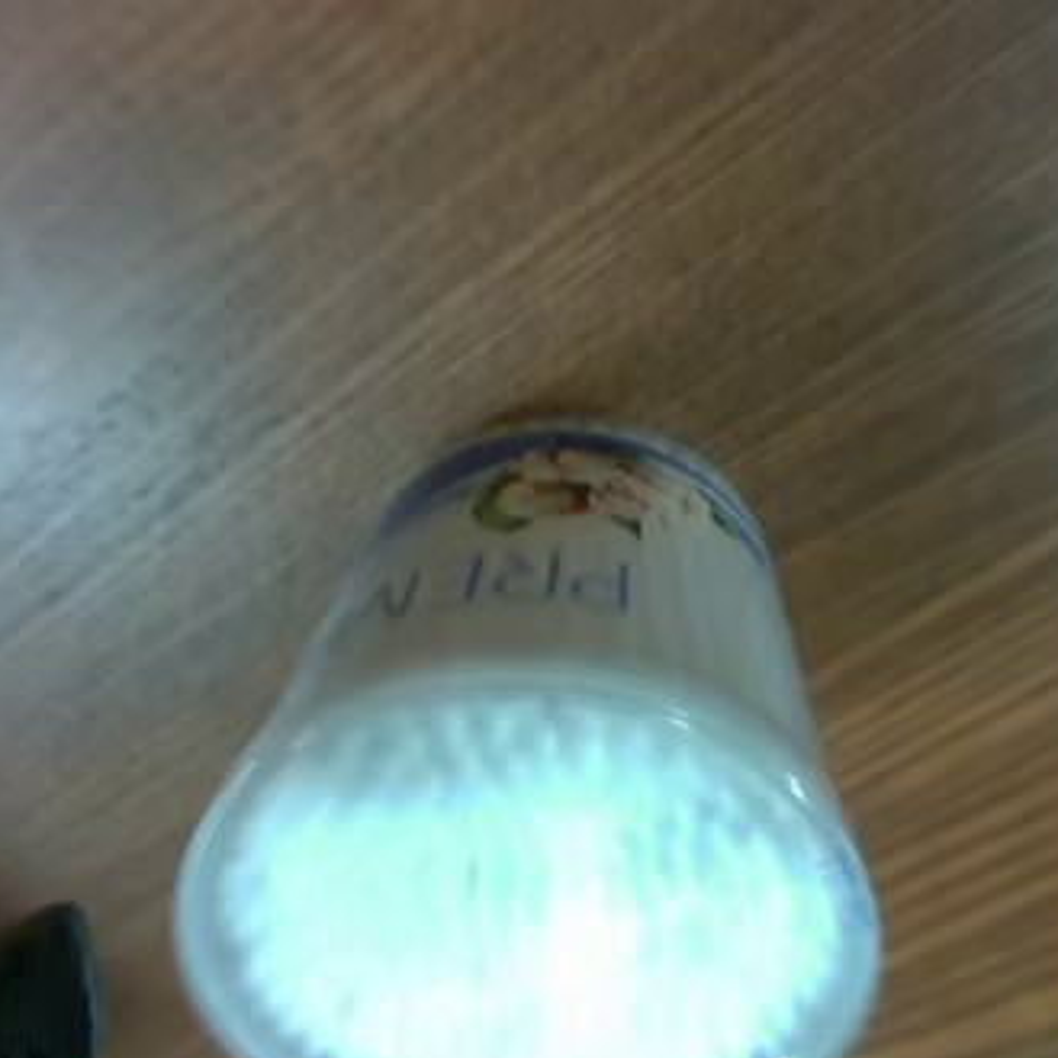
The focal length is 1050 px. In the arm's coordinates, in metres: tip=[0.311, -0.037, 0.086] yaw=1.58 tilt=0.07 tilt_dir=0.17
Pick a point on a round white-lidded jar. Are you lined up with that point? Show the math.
Round white-lidded jar: at (525, 918)
Spot straight below the gripper: (624, 840)
Offset right in the picture ≈ -0.010 m
Offset up in the picture ≈ -0.010 m
Picture right, in the arm's axes = (cos(yaw), sin(yaw)) = (cos(1.58), sin(1.58)) = (-0.009, 1.000)
Picture up, in the arm's axes = (-sin(yaw), cos(yaw)) = (-1.000, -0.009)
Move = offset right * picture right + offset up * picture up = -0.010 * (-0.009, 1.000) + (-0.010) * (-1.000, -0.009) = (0.010, -0.010) m
New position = tip + move = (0.311, -0.037) + (0.010, -0.010) = (0.321, -0.047) m
Length of the move = sqrt(0.010^2 + (-0.010)^2) = 0.014 m
Lined up (within 0.02 m)? 0.014 < 0.02, so yes
